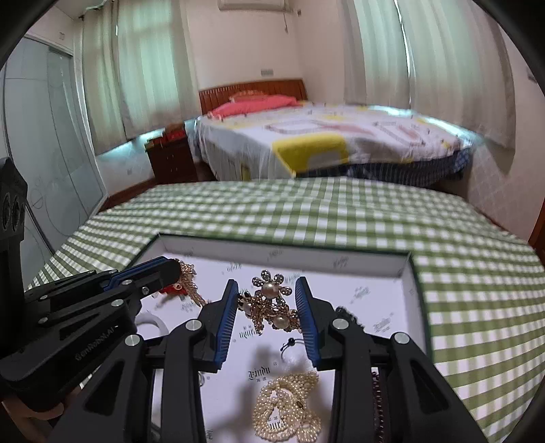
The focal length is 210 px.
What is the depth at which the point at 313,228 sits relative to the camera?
29.4cm

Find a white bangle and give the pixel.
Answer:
[152,320]

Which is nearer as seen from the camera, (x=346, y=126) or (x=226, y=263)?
(x=226, y=263)

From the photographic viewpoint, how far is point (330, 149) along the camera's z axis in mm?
503

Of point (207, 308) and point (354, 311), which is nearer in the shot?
point (207, 308)

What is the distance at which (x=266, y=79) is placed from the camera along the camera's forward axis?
84.25 inches

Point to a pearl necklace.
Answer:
(290, 406)

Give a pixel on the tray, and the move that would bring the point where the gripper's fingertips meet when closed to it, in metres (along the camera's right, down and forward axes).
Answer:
(341,259), offset (0.079, -0.009, 0.082)

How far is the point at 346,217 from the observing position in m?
0.296

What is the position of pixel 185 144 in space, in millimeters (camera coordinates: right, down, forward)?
(-819, -905, 1880)

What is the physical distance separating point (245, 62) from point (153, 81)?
3.709 feet

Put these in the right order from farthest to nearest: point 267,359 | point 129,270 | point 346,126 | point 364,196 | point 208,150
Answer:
point 208,150
point 346,126
point 364,196
point 267,359
point 129,270

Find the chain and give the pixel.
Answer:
[189, 283]

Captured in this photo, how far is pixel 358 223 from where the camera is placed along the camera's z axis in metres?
0.283

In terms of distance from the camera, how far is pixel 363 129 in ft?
2.095

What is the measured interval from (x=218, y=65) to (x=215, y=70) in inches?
2.87

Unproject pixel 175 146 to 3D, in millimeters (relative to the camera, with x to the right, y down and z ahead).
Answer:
(-918, -890, 1842)

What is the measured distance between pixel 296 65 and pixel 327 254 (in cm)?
300.1

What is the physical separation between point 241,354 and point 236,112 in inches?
81.97

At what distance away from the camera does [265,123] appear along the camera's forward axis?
30.32 inches

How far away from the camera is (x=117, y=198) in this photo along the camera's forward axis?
2.039 m
